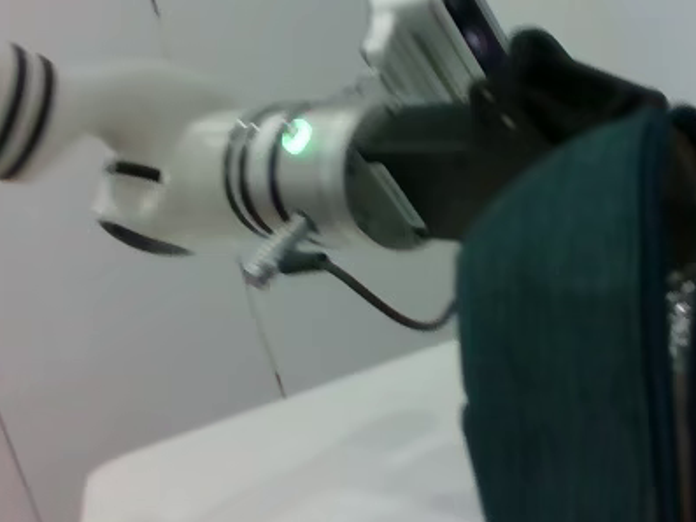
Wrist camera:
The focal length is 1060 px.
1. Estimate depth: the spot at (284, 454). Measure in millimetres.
677 millimetres.
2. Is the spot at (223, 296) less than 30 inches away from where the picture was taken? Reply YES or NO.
NO.
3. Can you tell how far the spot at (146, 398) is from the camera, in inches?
59.8 inches.
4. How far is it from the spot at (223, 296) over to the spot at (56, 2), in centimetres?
44.4 centimetres.
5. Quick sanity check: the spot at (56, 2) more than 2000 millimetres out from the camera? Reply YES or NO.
NO.
